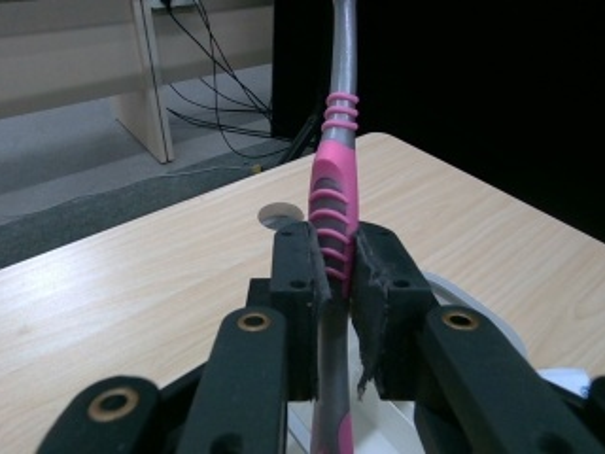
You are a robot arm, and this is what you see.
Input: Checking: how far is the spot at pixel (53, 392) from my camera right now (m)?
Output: I'd estimate 0.280 m.
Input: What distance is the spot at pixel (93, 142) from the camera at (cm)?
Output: About 177.6 cm from the camera.
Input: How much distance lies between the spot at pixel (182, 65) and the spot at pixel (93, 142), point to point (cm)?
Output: ~57.8 cm
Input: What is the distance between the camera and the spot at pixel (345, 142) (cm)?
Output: About 11.3 cm.
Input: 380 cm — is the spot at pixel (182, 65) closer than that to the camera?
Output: Yes.
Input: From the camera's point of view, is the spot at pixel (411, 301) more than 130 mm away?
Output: No.
